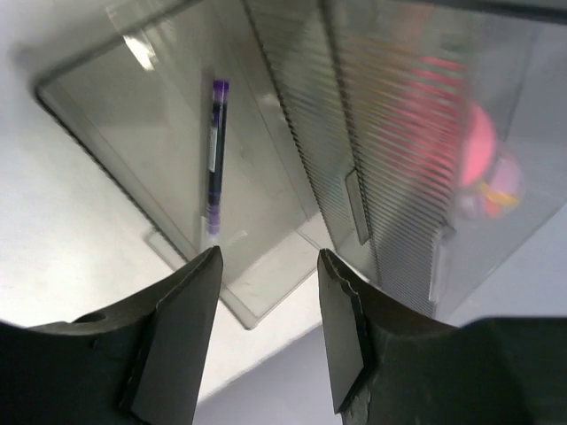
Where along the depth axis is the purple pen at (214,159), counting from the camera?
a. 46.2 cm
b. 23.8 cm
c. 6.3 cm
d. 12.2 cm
b
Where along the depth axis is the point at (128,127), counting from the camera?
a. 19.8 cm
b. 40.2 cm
a
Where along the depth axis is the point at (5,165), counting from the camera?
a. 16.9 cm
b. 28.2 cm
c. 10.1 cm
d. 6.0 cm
a
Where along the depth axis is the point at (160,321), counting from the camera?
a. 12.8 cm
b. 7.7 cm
b
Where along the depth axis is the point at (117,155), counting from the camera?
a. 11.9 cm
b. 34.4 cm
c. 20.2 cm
c
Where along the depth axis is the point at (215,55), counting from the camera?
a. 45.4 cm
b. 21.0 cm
b
